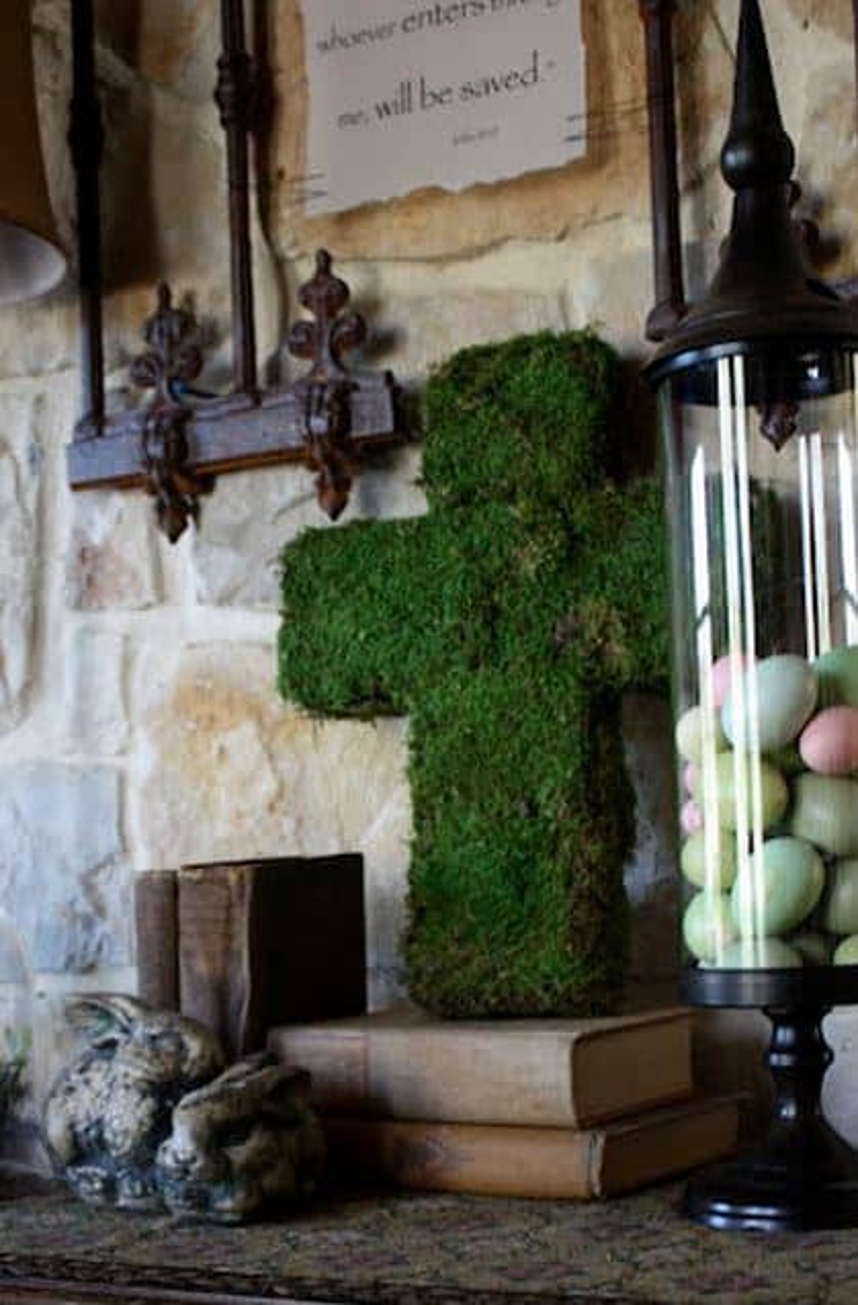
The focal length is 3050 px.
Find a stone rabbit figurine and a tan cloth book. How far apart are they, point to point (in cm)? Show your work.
Stone rabbit figurine: at (123, 1097), depth: about 165.6 cm
Tan cloth book: at (494, 1066), depth: about 167.0 cm
Offset in the image plane: about 20.2 cm
Depth offset = 167.0 - 165.6 = 1.4 cm
Total distance = sqrt(offset in the image plane^2 + depth offset^2) = sqrt(20.2^2 + 1.4^2) = 20.2 cm
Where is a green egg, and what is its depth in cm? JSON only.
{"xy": [779, 888], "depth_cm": 158.4}
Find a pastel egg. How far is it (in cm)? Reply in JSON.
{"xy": [773, 701], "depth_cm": 160.1}
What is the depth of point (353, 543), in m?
1.92
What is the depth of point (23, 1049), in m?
2.06
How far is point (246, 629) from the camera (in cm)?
200.3
